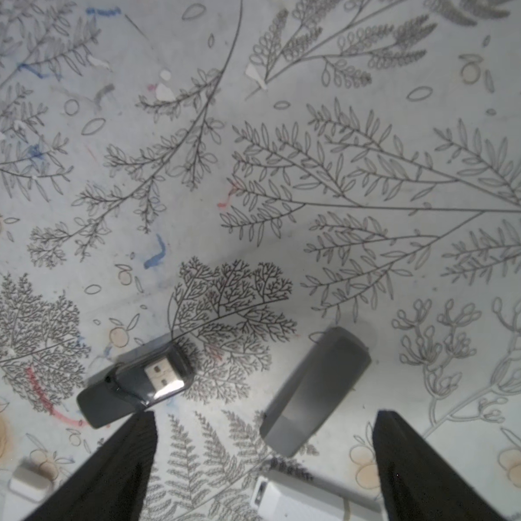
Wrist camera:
the grey stick at (316,390) offset left or right (cm; use signs: + is right) = 2
gripper lateral delta to the black usb flash drive at (134,386) (cm; count right as positive) = -6
the grey stick at (316,390) distance along gripper axis (cm) = 2
